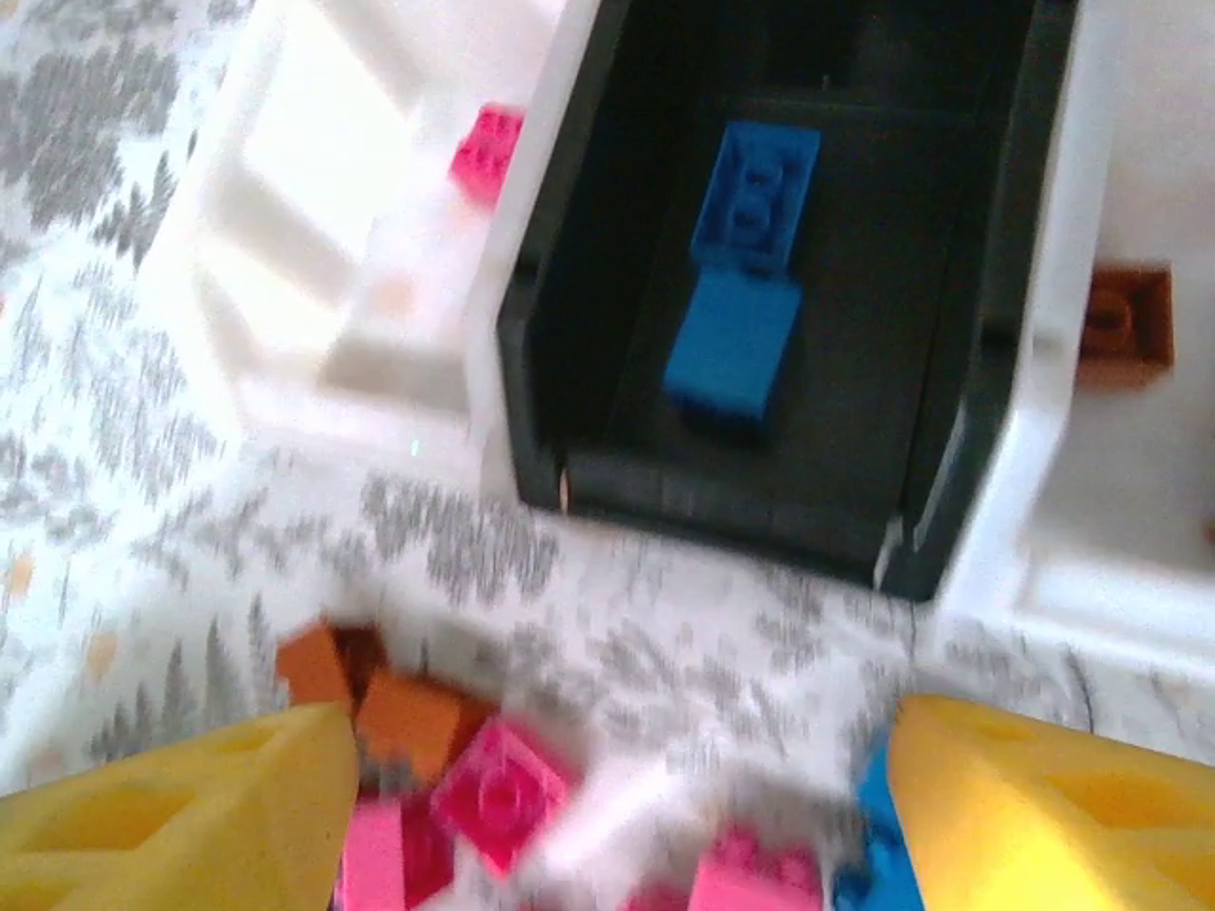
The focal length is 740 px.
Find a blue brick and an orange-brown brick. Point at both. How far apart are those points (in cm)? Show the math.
Blue brick: pixel (752, 204), depth ≈ 23.9 cm
Orange-brown brick: pixel (420, 722), depth ≈ 21.8 cm
Offset across the image ≈ 19.0 cm
Depth offset = 23.9 − 21.8 = 2.1 cm
Straight-line distance = √(offset across the image² + depth offset²) = √(19.0² + 2.1²) = 19.1 cm
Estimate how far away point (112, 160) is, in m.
0.36
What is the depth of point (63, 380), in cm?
32.9
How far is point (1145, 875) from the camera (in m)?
0.05
